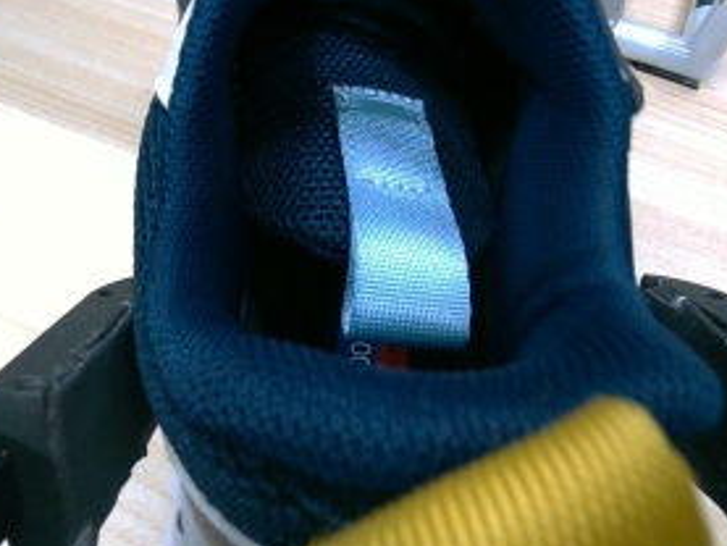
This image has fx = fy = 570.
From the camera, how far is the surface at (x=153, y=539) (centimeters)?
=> around 12.7 cm
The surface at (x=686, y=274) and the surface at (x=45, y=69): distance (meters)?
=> around 0.213 m
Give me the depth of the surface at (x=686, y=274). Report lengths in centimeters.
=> around 16.6 cm
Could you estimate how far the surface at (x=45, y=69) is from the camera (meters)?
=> around 0.188 m
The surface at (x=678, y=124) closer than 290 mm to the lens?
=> yep
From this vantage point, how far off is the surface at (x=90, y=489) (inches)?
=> around 2.7 in
